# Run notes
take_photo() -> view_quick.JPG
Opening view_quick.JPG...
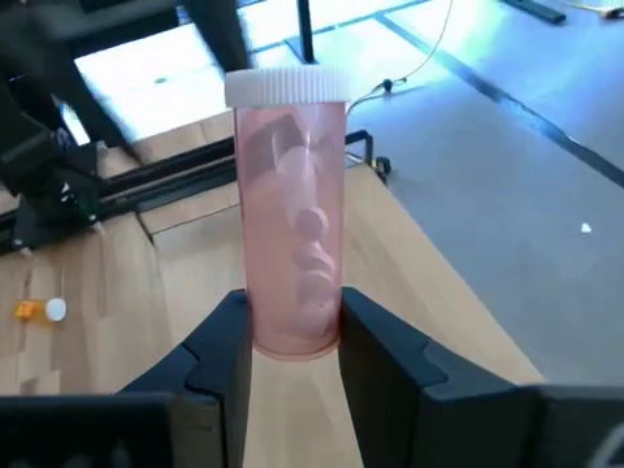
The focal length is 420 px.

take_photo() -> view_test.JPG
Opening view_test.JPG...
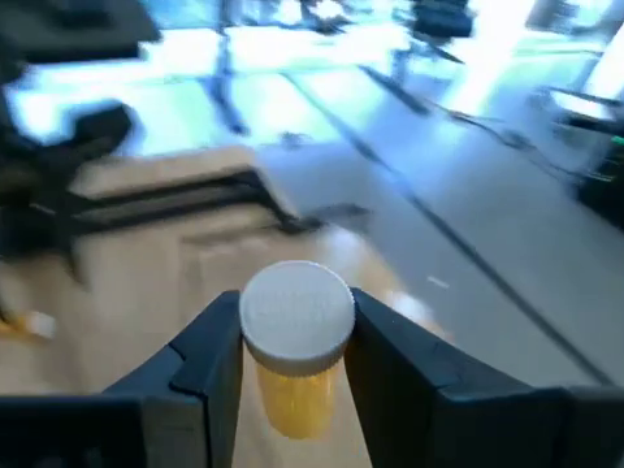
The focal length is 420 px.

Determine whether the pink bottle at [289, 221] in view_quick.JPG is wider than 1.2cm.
yes
